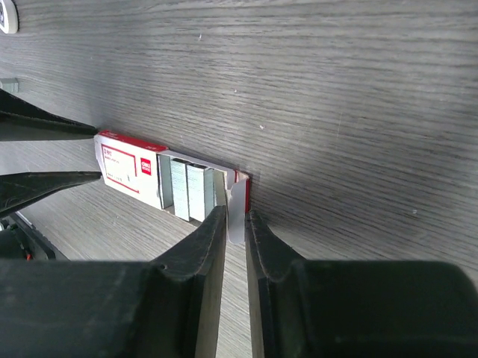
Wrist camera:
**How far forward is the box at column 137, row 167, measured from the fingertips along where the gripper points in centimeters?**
4.1 cm.

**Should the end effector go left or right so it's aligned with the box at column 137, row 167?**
Left.

